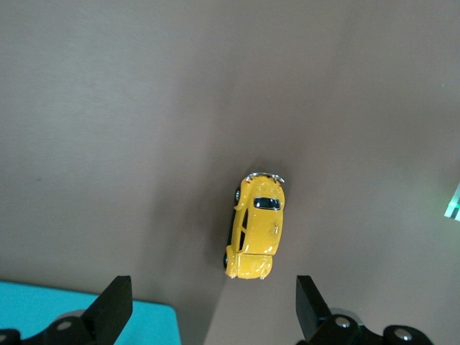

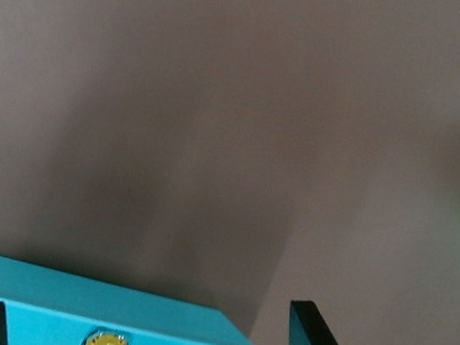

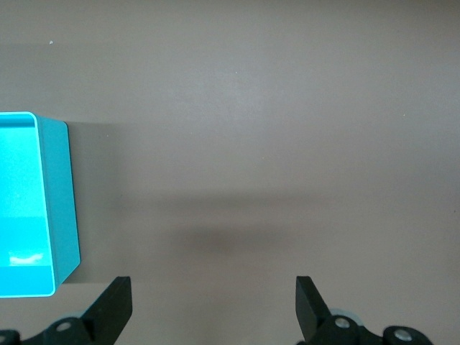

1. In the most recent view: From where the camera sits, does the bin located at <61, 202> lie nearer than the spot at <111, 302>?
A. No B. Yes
A.
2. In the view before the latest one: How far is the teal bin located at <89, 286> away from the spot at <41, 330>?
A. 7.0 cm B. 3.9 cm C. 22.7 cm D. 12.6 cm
A.
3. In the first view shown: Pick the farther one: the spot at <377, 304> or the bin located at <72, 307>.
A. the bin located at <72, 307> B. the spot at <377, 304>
B.
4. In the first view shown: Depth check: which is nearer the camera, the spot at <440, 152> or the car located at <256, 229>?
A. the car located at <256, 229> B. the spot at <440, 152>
A.
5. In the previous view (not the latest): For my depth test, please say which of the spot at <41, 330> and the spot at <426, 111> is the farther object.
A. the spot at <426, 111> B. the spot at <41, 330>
A.
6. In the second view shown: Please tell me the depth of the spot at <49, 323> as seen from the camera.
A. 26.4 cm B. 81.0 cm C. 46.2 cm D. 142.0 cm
C.
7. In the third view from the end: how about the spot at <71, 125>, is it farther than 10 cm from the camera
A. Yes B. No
A.
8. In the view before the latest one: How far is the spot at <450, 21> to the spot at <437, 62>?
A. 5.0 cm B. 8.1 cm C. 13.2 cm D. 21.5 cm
A.
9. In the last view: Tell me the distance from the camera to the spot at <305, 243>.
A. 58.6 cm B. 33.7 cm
A.
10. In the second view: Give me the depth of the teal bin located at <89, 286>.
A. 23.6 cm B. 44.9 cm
B.
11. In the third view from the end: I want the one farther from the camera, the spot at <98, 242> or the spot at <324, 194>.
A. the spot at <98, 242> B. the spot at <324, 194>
B.
